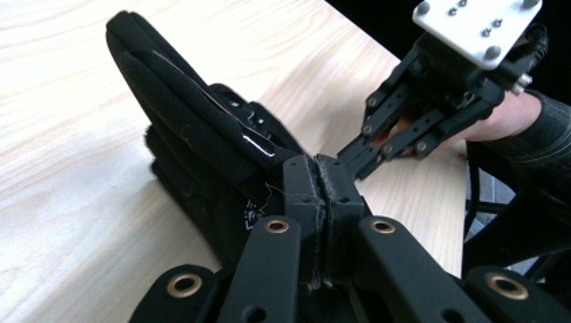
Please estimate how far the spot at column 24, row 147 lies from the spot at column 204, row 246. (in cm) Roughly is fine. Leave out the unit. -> 11
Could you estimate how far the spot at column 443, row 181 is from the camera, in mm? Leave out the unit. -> 312
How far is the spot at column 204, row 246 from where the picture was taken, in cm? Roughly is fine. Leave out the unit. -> 17
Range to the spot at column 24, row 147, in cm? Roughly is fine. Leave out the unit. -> 15
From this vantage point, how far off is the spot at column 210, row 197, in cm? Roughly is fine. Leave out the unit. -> 14
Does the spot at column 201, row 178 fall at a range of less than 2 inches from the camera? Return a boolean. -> false
